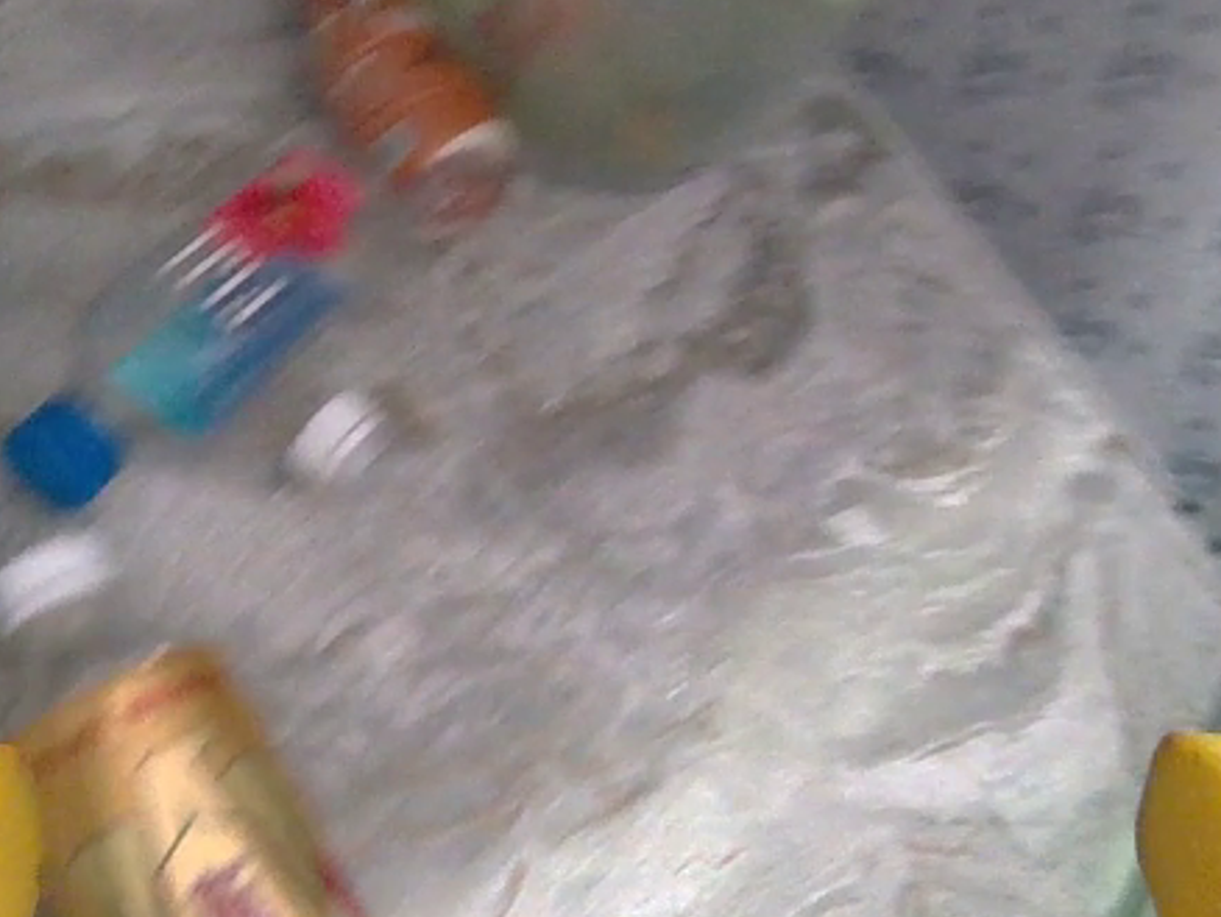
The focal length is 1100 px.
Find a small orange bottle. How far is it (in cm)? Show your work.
Pixel: (394, 71)
Edges: (327, 110), (429, 19)
Size in pixels = √((429 − 327)² + (110 − 19)²) = 137 px
Physical size ≈ 5.5 cm
Depth = focal length × physical size / size in pixels = 1100 × 5.5 / 137 = 44.2 cm
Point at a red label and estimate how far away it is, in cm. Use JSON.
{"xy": [207, 893], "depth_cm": 26.0}
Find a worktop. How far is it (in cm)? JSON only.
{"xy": [779, 558], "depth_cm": 48.0}
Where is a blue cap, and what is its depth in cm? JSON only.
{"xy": [65, 452], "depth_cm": 31.4}
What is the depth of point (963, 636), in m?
0.511
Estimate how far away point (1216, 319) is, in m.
0.670
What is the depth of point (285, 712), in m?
0.353
